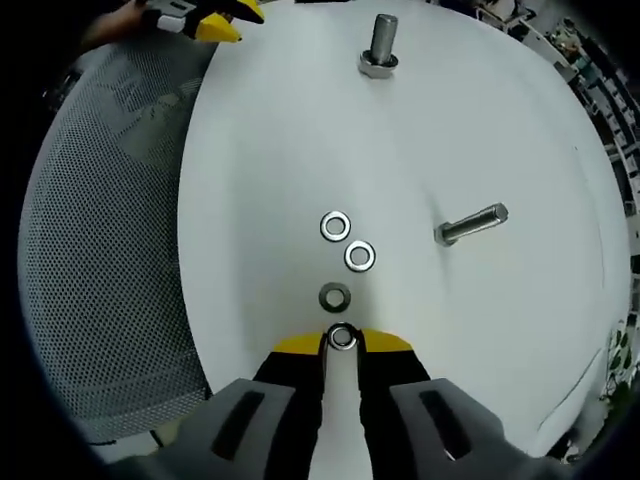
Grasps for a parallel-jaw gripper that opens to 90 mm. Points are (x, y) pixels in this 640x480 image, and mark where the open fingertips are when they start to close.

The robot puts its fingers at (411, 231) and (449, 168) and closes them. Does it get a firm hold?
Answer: No

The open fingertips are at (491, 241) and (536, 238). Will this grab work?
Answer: No

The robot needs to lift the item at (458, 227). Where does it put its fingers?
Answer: [[451, 262], [481, 195]]

